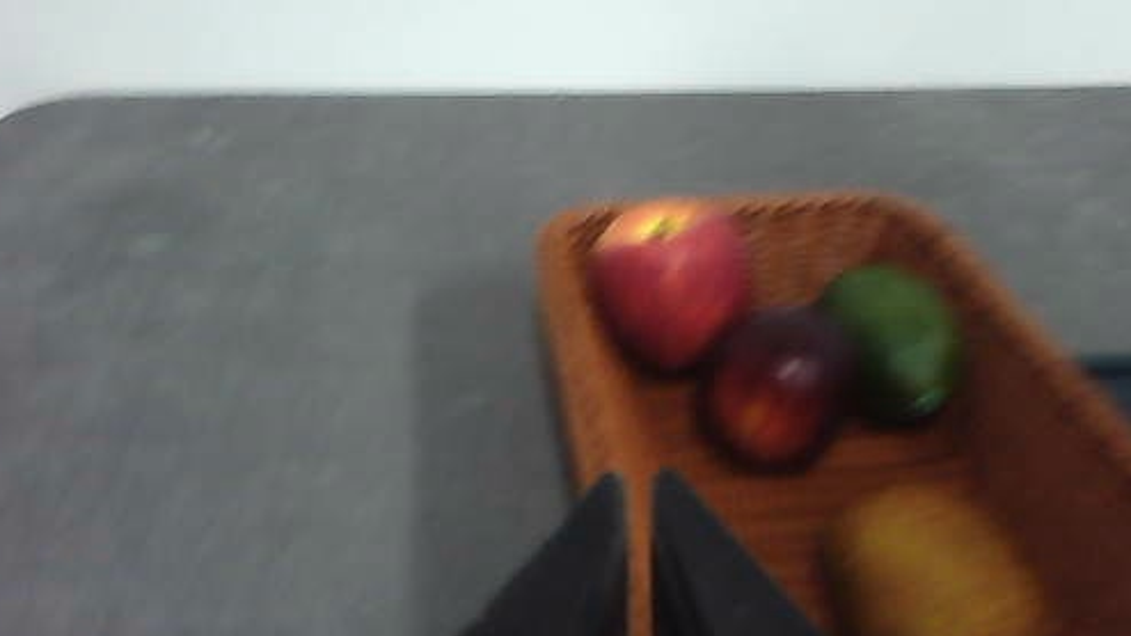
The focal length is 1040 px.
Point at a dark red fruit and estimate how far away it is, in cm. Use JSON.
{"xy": [777, 383], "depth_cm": 38.6}
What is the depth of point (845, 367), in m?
0.398
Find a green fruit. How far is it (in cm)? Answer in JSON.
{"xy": [900, 321], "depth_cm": 42.2}
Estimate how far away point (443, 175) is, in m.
0.644
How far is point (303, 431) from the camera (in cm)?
43.3
